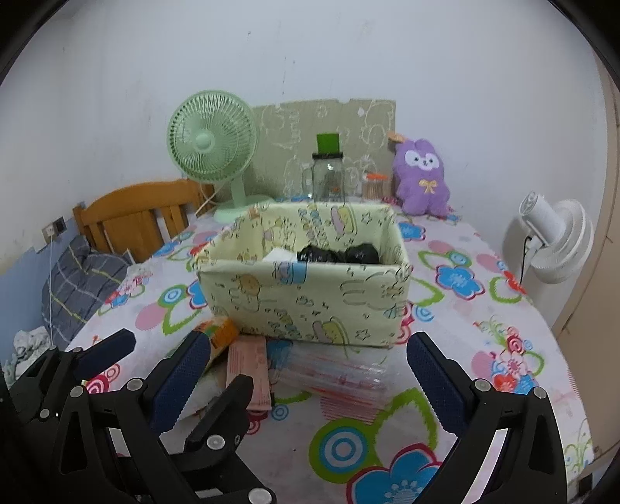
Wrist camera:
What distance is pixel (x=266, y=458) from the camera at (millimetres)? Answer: around 139 millimetres
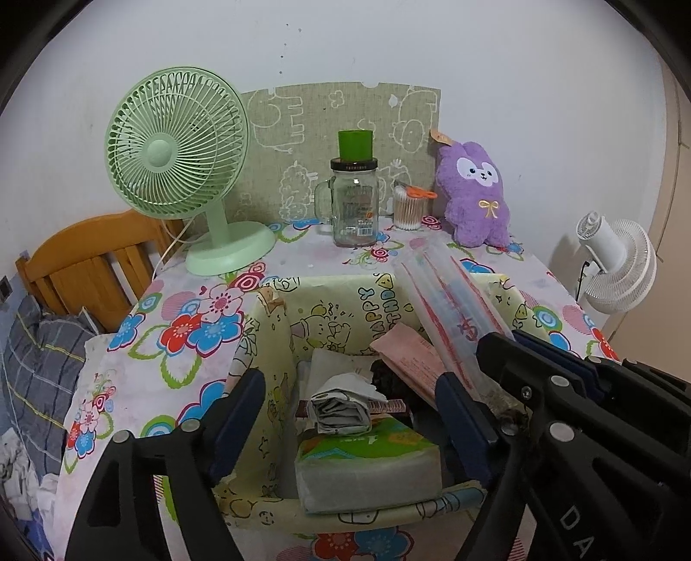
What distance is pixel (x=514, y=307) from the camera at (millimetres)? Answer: around 171 millimetres
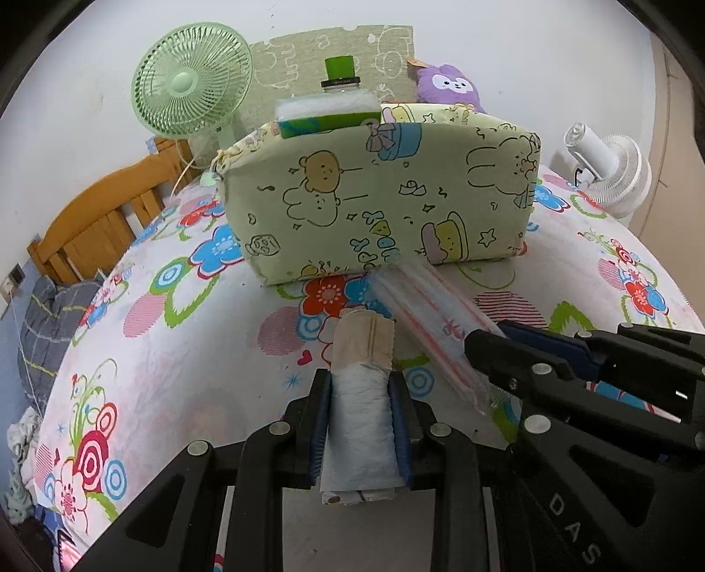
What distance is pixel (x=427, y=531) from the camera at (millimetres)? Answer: around 79 millimetres
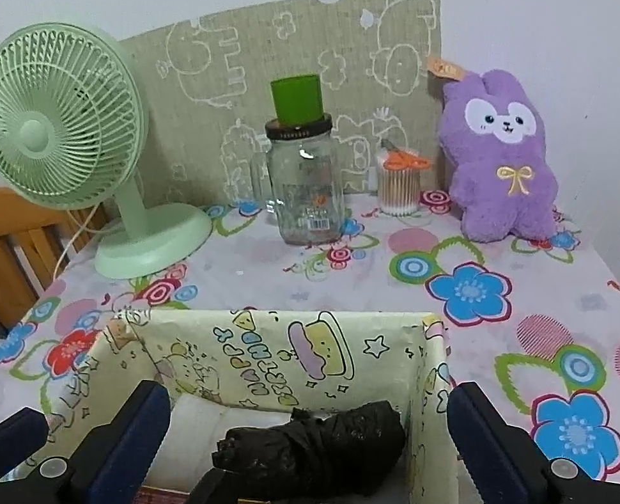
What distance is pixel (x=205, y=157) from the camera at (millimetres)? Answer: around 560 millimetres
